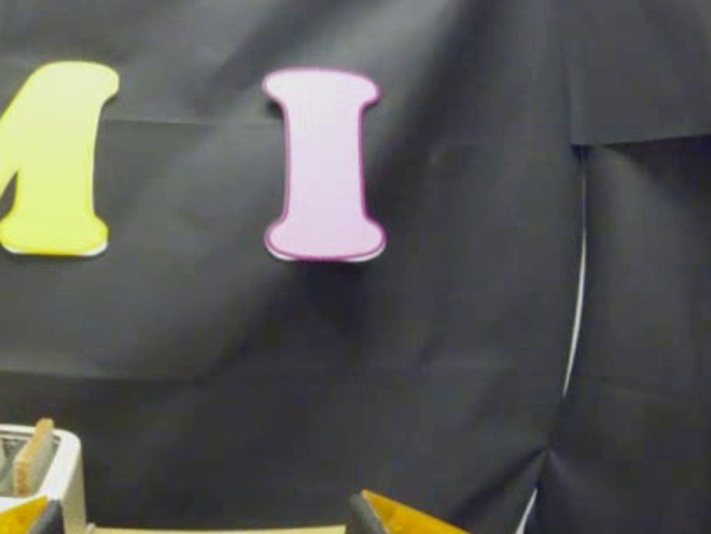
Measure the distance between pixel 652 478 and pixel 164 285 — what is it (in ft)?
2.603

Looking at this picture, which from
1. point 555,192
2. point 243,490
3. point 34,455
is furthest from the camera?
point 555,192

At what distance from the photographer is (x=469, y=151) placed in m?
0.872

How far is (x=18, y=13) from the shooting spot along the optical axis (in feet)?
2.150

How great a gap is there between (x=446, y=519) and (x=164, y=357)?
553mm

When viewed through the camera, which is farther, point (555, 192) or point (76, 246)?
point (555, 192)

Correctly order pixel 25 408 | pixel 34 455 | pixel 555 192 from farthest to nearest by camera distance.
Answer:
pixel 555 192, pixel 25 408, pixel 34 455

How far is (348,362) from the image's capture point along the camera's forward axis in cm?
78.8

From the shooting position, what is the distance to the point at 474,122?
881 millimetres

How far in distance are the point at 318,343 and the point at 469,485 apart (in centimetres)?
38.2

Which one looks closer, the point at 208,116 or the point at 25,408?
the point at 25,408

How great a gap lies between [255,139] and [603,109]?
0.598m

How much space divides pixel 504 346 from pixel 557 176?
0.332 m

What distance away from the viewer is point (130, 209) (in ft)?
2.306

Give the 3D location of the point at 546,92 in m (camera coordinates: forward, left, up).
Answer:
(0.928, -0.360, 0.346)

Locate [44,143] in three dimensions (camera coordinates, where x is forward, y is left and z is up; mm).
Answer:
(670, 414, 201)

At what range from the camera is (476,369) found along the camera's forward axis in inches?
33.72

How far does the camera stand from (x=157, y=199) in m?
0.716

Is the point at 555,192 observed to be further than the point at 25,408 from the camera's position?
Yes

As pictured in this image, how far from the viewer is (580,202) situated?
36.31 inches

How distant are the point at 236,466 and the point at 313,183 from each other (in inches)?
18.02

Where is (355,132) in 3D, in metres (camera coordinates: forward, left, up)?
(0.794, -0.007, 0.217)

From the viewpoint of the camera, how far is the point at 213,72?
0.761 meters
